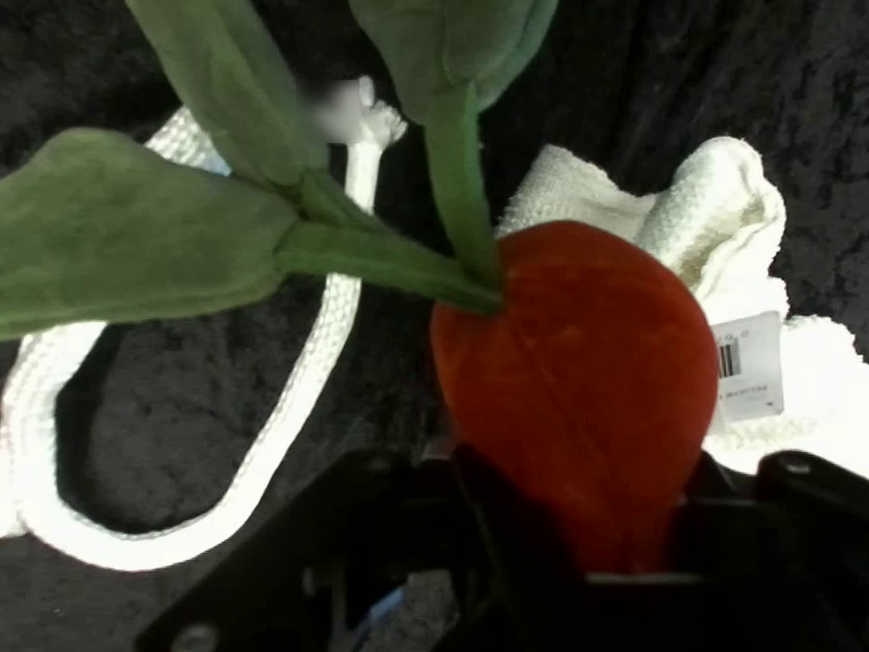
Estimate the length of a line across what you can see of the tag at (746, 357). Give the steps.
Physical size ≈ 4.1 cm
Opposite edges: (746, 318), (748, 419)
Apparent size = √((748 - 746)² + (419 - 318)²) = 101 px
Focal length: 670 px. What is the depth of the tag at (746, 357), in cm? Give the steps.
Distance = focal length × physical size / apparent size = 670 × 4.1 / 101 = 27.2 cm
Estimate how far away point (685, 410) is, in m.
0.12
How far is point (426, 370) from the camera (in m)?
0.28
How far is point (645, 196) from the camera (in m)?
0.27
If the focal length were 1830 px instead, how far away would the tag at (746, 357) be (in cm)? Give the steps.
Distance = focal length × physical size / apparent size = 1830 × 4.1 / 101 = 74.3 cm
